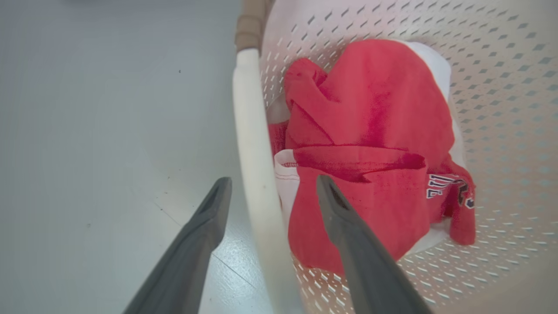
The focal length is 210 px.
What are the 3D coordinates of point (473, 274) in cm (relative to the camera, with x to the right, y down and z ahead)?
(15.8, 10.1, 16.0)

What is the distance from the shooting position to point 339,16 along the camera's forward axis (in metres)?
0.147

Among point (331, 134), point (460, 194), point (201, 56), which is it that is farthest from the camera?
point (201, 56)

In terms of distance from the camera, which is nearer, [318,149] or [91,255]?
[318,149]

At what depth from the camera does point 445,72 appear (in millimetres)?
179

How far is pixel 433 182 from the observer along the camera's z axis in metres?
0.173

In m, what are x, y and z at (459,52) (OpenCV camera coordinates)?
(0.189, -0.100, 0.210)

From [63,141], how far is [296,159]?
0.226 meters

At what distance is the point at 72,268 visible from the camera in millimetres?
194

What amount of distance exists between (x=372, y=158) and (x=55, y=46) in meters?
0.312

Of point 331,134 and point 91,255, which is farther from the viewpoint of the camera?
point 91,255

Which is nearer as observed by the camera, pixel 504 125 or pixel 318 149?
pixel 318 149

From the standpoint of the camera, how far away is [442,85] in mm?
178

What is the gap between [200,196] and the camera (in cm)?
21.8

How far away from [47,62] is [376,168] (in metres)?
0.318

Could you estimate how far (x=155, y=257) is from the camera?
20.7 centimetres

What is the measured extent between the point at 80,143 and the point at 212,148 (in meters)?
0.126

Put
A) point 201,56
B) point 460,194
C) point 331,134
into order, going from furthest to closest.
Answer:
point 201,56 → point 460,194 → point 331,134

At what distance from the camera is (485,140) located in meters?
0.224

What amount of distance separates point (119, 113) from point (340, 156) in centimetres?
21.3

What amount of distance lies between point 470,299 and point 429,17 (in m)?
0.220

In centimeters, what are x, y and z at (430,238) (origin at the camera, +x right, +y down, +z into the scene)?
(14.6, 8.6, 19.7)

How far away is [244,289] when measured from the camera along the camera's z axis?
0.220m
